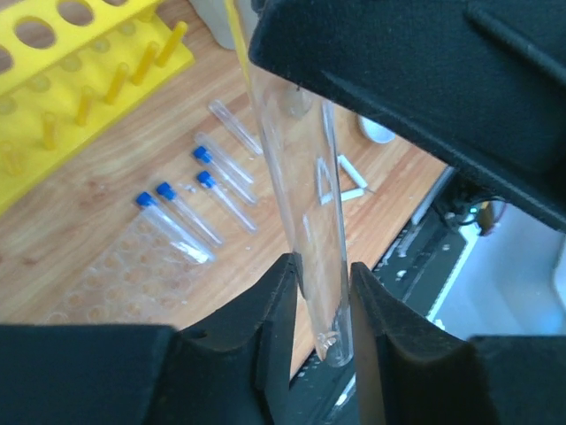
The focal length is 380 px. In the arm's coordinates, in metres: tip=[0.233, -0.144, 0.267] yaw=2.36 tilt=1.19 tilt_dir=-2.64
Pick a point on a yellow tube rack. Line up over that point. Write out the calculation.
Yellow tube rack: pixel (32, 108)
Going straight down, the gripper lands at: (322, 263)
Offset right in the image ≈ -0.123 m
Offset up in the image ≈ 0.133 m
Image right, in the arm's axes = (cos(yaw), sin(yaw)) = (cos(2.36), sin(2.36)) = (-0.710, 0.704)
Image up, in the arm's axes = (-sin(yaw), cos(yaw)) = (-0.704, -0.710)
Move = offset right × image right + offset up × image up = -0.123 × (-0.710, 0.704) + 0.133 × (-0.704, -0.710) = (-0.006, -0.181) m
Goal = tip + move = (0.233, -0.144) + (-0.006, -0.181) = (0.227, -0.325) m
Distance to move = √((-0.006)² + (-0.181)²) = 0.181 m
Lined up before moving (within 0.02 m)? 0.181 ≥ 0.02, so no
